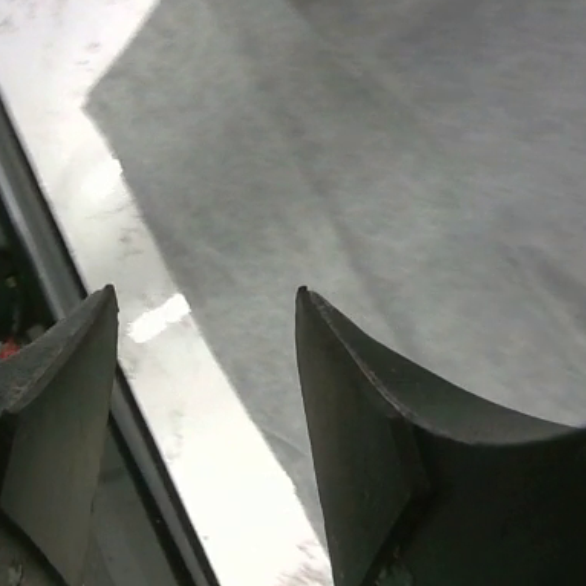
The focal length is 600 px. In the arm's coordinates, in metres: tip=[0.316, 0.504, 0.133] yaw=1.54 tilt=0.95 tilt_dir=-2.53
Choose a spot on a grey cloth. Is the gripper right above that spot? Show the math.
Grey cloth: at (461, 83)
Spot straight below the gripper: (396, 236)
Offset right in the image ≈ 0.023 m
Offset up in the image ≈ 0.058 m
Image right, in the arm's axes = (cos(yaw), sin(yaw)) = (cos(1.54), sin(1.54)) = (0.031, 1.000)
Image up, in the arm's axes = (-sin(yaw), cos(yaw)) = (-1.000, 0.031)
Move = offset right · image right + offset up · image up = 0.023 · (0.031, 1.000) + 0.058 · (-1.000, 0.031) = (-0.057, 0.025) m
Target = tip + move = (0.316, 0.504) + (-0.057, 0.025) = (0.259, 0.529) m
Distance to move = √((-0.057)² + 0.025²) = 0.062 m
Lined up (within 0.02 m)? 0.062 ≥ 0.02, so no
